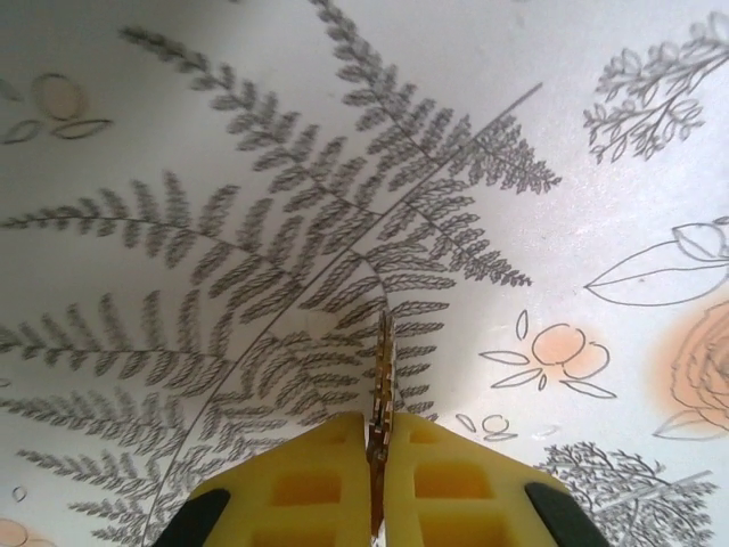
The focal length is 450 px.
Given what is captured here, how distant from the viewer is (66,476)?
0.368 ft

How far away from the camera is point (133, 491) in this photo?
11.4cm

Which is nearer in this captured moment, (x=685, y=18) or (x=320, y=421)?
(x=685, y=18)

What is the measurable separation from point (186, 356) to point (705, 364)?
4.29 inches

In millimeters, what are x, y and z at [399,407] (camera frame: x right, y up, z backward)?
(7, -30, -99)

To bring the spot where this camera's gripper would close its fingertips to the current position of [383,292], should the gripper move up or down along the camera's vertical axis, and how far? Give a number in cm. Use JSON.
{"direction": "up", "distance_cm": 3.1}

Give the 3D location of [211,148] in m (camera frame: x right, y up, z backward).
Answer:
(-0.026, 0.021, -0.073)

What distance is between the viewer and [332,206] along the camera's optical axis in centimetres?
7.8

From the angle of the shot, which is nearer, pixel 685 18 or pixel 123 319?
pixel 685 18

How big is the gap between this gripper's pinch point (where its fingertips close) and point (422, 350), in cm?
2.1

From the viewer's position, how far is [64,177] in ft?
0.249

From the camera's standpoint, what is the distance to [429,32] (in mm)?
65

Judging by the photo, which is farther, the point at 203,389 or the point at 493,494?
the point at 203,389

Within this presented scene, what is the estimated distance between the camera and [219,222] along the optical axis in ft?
0.260

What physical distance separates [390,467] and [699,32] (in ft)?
0.260

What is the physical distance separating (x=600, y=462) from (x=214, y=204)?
10.5 centimetres

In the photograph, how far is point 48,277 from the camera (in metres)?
0.085

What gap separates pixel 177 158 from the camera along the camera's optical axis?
74mm

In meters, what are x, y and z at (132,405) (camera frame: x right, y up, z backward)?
(-0.054, -0.030, -0.100)

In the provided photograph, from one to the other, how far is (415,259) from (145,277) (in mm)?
52

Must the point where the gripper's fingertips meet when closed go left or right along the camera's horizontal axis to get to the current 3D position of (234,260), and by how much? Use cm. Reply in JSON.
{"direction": "left", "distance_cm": 2.7}

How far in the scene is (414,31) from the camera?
6.5 centimetres

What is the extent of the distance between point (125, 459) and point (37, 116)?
8.1 centimetres

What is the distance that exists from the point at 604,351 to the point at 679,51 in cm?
5.5

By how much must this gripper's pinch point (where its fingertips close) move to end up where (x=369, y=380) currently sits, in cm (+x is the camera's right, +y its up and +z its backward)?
(-0.2, 1.2, -0.2)
